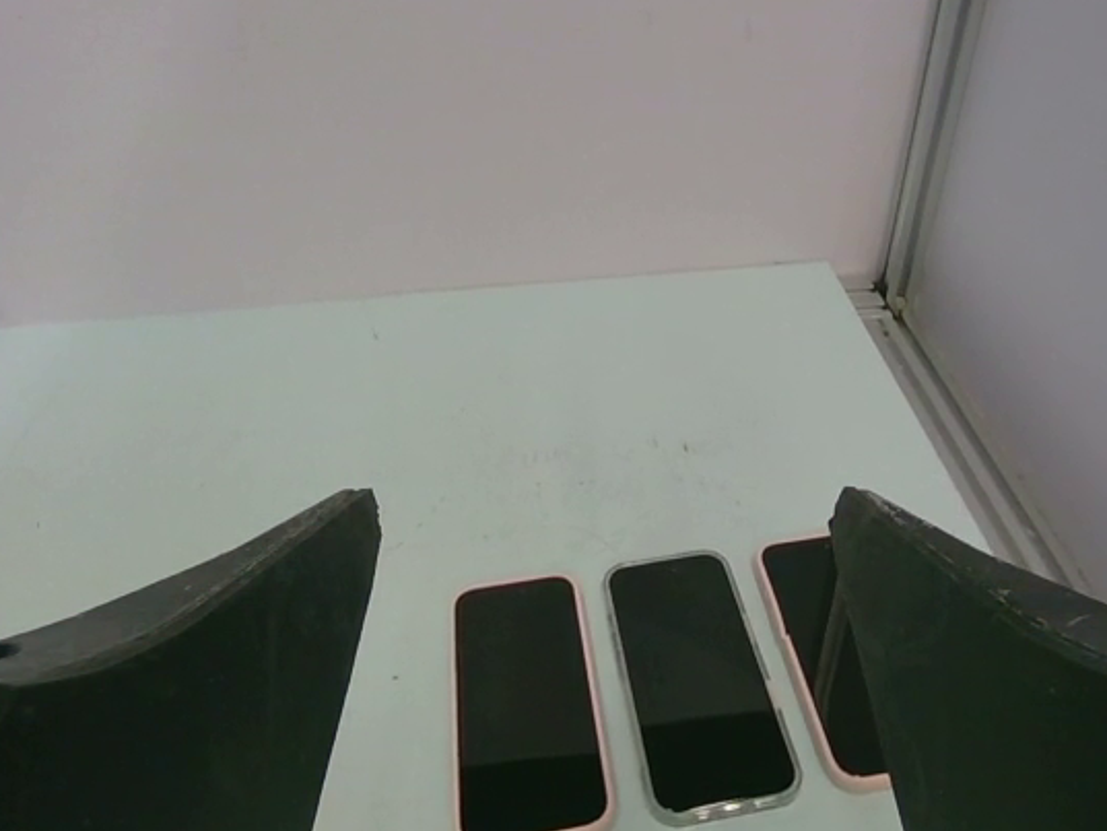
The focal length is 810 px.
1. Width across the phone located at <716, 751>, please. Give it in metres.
I'd estimate 0.071 metres.
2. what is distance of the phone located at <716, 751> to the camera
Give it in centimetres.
Looks like 39.3 centimetres.
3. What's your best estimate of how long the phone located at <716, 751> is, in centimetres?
Roughly 14.7 centimetres.
